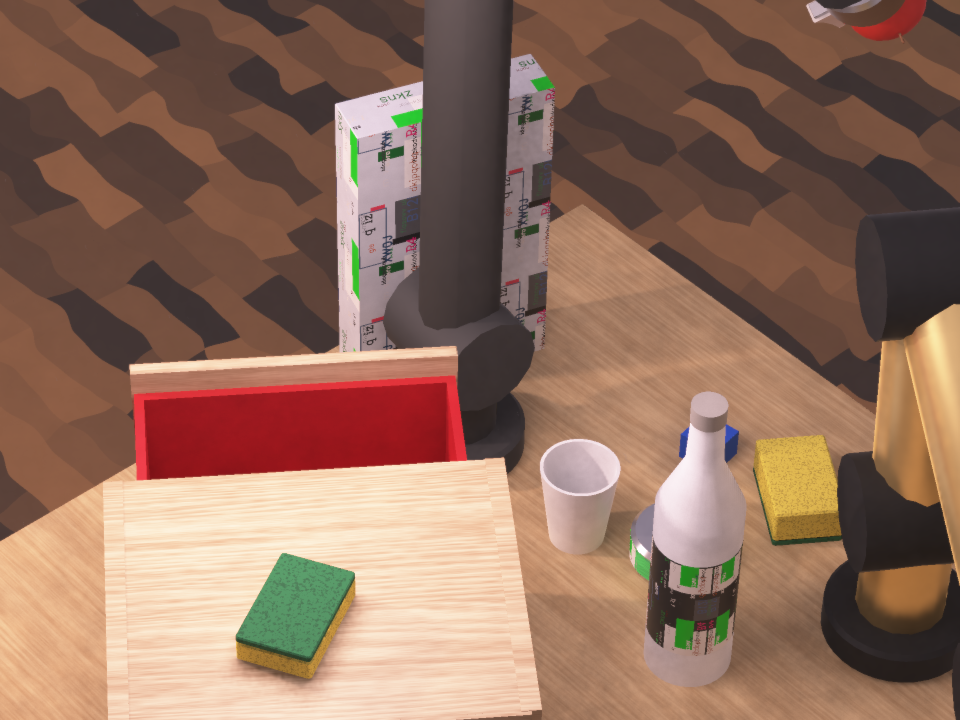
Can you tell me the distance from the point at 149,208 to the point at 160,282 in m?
0.154

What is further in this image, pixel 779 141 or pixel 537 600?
pixel 779 141

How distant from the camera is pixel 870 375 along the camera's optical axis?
13.670 ft

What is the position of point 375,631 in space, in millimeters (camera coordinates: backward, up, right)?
(-2398, -203, -78)

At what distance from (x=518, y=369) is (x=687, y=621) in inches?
11.96

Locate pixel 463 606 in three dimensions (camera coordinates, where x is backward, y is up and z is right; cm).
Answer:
(-241.8, -18.6, -1.2)

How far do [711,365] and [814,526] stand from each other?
9.70 inches

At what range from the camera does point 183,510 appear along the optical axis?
2.487 metres

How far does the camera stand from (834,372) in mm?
4170

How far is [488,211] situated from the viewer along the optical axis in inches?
107.73

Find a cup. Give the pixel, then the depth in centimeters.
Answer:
(578, 493), 288.5 centimeters

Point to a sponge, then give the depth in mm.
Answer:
(295, 615), 2374 mm

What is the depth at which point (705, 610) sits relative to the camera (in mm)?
2689

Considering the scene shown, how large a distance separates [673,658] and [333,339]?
153.5 cm

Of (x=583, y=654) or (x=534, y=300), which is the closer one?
(x=583, y=654)

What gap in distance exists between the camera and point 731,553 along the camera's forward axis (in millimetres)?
2656

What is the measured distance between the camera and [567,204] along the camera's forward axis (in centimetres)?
440.7

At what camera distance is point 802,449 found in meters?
2.912

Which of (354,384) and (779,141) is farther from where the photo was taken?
(779,141)
